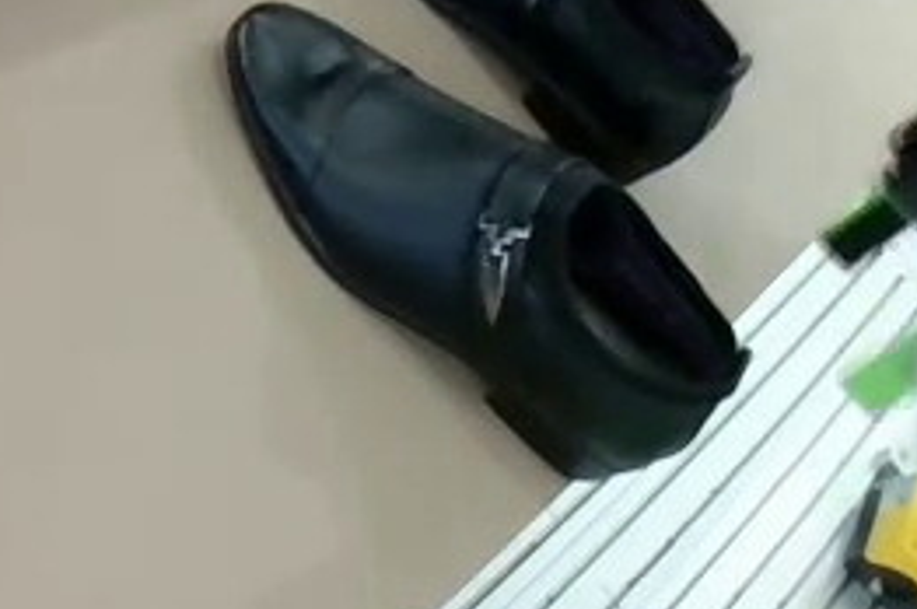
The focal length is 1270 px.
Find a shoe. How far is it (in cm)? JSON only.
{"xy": [460, 225], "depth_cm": 51.9}
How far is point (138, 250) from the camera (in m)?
0.518
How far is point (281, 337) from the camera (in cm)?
53.7
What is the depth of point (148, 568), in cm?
47.7
